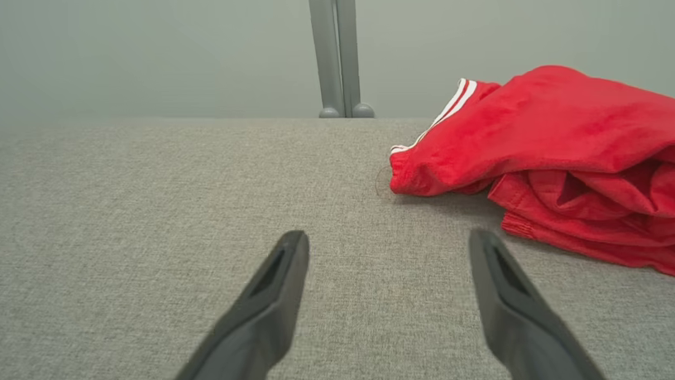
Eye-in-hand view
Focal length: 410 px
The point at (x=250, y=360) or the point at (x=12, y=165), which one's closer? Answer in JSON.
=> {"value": "point at (x=250, y=360)"}
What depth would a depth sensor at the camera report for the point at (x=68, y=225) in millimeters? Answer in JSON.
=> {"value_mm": 300}
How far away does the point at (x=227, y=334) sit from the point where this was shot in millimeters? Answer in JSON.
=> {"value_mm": 76}
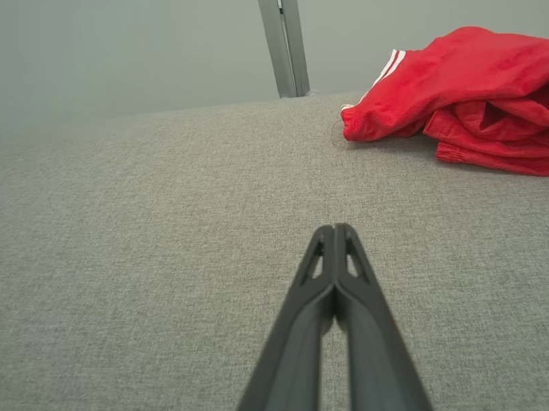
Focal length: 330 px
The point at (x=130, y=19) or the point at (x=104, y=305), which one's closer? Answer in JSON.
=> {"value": "point at (x=104, y=305)"}
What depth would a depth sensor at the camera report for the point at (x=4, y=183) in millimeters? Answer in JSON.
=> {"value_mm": 377}
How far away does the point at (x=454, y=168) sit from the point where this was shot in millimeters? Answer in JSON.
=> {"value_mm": 245}
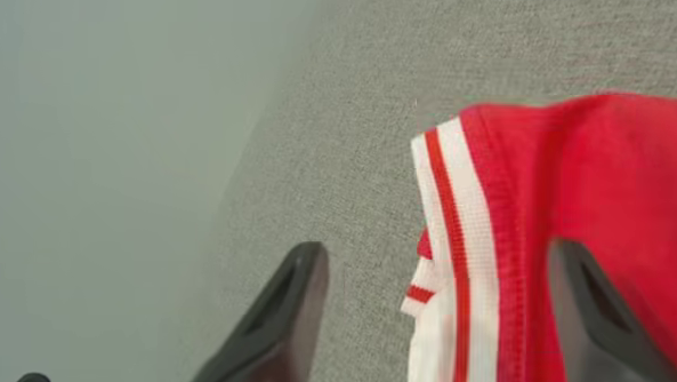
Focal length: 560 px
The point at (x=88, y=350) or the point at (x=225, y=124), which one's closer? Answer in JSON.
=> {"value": "point at (x=88, y=350)"}
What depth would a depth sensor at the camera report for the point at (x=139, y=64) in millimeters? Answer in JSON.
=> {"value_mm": 795}
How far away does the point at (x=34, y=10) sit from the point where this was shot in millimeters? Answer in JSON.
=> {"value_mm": 689}
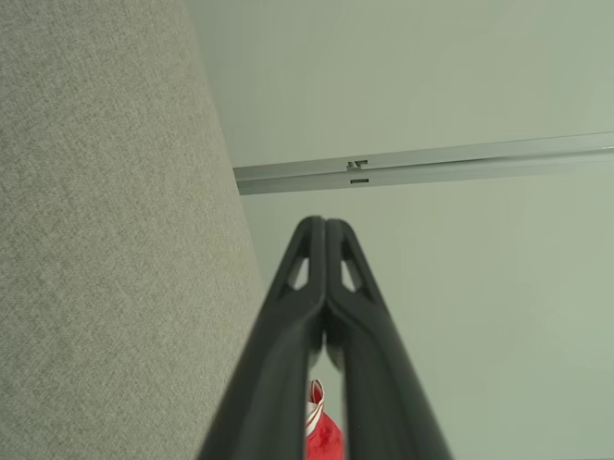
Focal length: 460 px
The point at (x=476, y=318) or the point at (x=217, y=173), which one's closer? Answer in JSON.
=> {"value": "point at (x=217, y=173)"}
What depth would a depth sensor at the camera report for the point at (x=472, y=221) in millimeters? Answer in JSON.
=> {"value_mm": 848}
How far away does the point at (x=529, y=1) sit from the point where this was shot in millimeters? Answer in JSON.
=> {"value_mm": 644}
